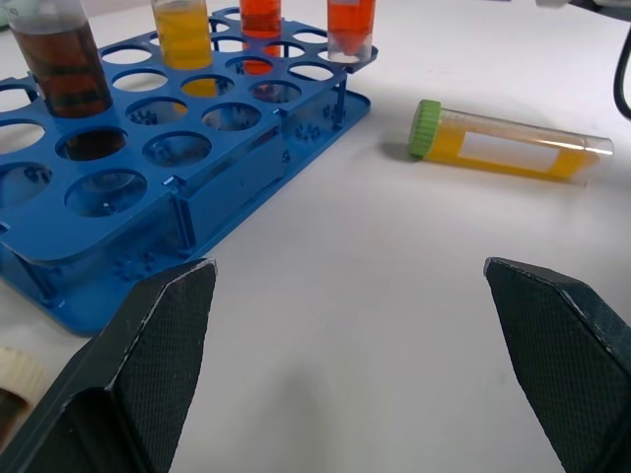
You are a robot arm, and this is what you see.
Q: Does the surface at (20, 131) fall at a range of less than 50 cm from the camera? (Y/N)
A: Y.
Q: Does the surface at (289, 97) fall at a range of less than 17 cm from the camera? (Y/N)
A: N.
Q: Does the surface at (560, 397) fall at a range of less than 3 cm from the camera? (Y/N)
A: N.
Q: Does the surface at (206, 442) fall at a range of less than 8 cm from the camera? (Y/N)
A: N.
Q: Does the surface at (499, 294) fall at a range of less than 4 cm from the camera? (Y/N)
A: N.
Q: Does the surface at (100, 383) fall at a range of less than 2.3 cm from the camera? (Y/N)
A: N.
